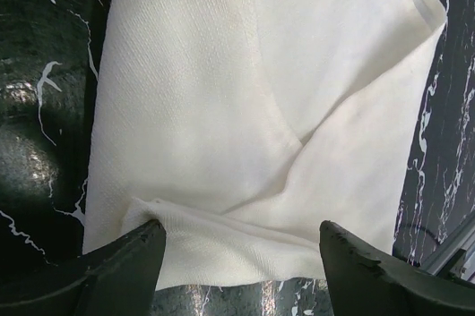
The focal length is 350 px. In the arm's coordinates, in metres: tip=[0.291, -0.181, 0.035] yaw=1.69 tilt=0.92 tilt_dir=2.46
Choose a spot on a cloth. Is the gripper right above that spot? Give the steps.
Cloth: at (258, 95)
Going straight down, the gripper lands at: (209, 216)
Offset right in the image ≈ 0.034 m
Offset up in the image ≈ 0.055 m
Image right, in the arm's axes = (cos(yaw), sin(yaw)) = (cos(1.69), sin(1.69)) = (-0.119, 0.993)
Image up, in the arm's axes = (-sin(yaw), cos(yaw)) = (-0.993, -0.119)
Move = offset right * image right + offset up * image up = 0.034 * (-0.119, 0.993) + 0.055 * (-0.993, -0.119) = (-0.059, 0.027) m
New position = tip + move = (0.291, -0.181) + (-0.059, 0.027) = (0.232, -0.154) m
Length of the move = sqrt((-0.059)^2 + 0.027^2) = 0.065 m
Lined up (within 0.02 m)? 0.065 >= 0.02, so no
